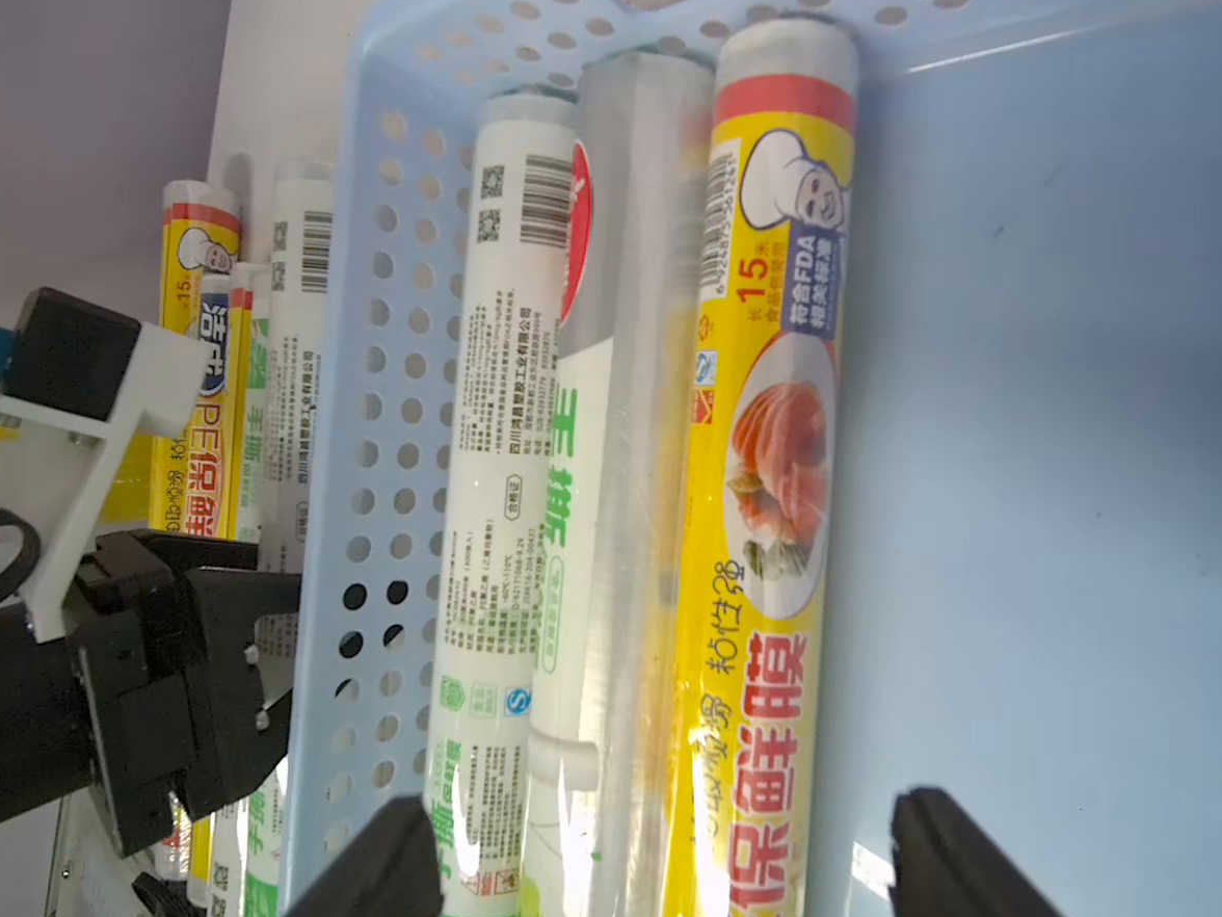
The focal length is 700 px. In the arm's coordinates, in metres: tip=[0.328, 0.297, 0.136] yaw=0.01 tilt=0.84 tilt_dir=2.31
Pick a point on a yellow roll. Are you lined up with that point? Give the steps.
Yellow roll: at (764, 578)
Going straight down, the gripper lands at: (921, 682)
Gap right in the picture ~ -0.027 m
Gap up in the picture ~ 0.026 m
Picture right, in the arm's axes = (cos(yaw), sin(yaw)) = (cos(0.01), sin(0.01)) = (1.000, 0.010)
Picture up, in the arm's axes = (-sin(yaw), cos(yaw)) = (-0.010, 1.000)
Move = gap right * picture right + gap up * picture up = -0.027 * (1.000, 0.010) + 0.026 * (-0.010, 1.000) = (-0.027, 0.026) m
New position = tip + move = (0.328, 0.297) + (-0.027, 0.026) = (0.301, 0.323) m
Length of the move = sqrt((-0.027)**2 + 0.026**2) = 0.037 m
Lined up (within 0.02 m)? 0.037 >= 0.02, so no
